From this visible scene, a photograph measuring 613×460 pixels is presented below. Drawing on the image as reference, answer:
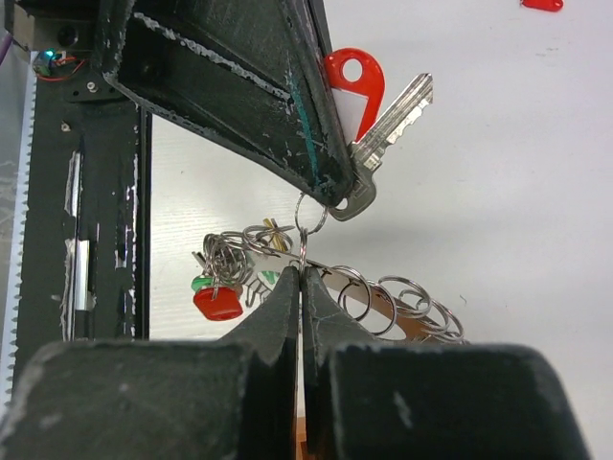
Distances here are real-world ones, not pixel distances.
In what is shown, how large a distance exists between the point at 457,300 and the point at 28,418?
14.81 inches

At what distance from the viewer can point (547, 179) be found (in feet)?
1.280

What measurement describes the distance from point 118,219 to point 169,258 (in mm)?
68

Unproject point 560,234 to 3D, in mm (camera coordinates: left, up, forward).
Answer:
(-259, -3, 376)

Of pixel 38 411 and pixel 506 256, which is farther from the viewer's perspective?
pixel 506 256

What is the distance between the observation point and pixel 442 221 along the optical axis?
380 millimetres

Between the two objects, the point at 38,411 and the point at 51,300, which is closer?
the point at 38,411

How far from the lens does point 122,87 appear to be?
113 millimetres

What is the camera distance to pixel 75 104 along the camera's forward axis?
410mm

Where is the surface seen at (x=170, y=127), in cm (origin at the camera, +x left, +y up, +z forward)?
(14.8, 11.3, 40.8)

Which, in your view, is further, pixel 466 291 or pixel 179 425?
pixel 466 291

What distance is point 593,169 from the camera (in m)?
0.392

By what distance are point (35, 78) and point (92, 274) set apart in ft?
0.792

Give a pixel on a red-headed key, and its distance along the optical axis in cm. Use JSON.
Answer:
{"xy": [356, 84], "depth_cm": 11.1}

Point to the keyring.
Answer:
[421,305]

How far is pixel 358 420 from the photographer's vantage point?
3.1 cm

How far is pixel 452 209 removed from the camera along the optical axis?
38.3cm

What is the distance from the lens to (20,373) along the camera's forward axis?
34.6cm

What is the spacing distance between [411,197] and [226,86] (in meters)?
0.303
